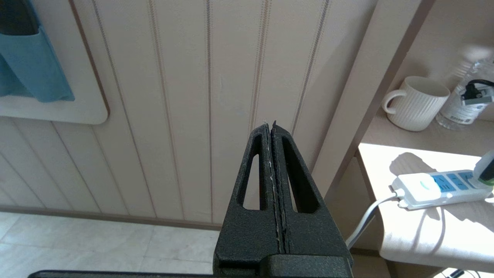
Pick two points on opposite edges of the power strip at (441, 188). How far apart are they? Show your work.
Actual size ≈ 5.5 cm
Opposite edges: (440, 172), (443, 204)
Size in pixels = √((443 - 440)² + (204 - 172)²) = 32 px
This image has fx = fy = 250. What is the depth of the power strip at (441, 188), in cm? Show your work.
Depth = focal length × actual size / size in pixels = 250 × 5.5 / 32 = 43.0 cm
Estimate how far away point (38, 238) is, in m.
1.16
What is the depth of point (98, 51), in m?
0.60
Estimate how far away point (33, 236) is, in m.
1.16
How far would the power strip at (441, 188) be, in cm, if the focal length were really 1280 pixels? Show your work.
Depth = focal length × actual size / size in pixels = 1280 × 5.5 / 32 = 220.0 cm
